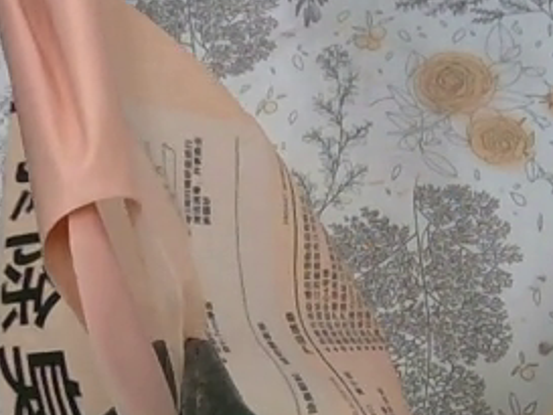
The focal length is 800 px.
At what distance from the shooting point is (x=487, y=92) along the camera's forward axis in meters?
0.415

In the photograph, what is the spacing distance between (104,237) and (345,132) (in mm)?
321

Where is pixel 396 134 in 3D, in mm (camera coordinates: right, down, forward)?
(58, -36, 408)

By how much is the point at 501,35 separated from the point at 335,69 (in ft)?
0.283

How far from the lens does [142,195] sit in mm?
105

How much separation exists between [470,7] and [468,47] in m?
0.027

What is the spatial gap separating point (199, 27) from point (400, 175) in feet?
0.496

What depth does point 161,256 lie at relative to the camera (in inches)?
4.20

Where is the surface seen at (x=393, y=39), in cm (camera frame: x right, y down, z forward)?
(6.1, -8.9, 43.9)

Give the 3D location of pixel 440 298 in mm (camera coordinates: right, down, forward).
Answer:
(72, 41, 362)

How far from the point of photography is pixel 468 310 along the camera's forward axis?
1.173 ft

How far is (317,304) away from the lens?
11.26 inches

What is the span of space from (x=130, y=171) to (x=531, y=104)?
33.9cm

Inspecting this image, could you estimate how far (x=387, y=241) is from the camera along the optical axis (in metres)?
0.379

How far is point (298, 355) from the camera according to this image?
0.269 m

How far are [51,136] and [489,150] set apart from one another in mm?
326

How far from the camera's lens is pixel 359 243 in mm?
381

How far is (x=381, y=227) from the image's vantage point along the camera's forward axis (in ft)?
1.257
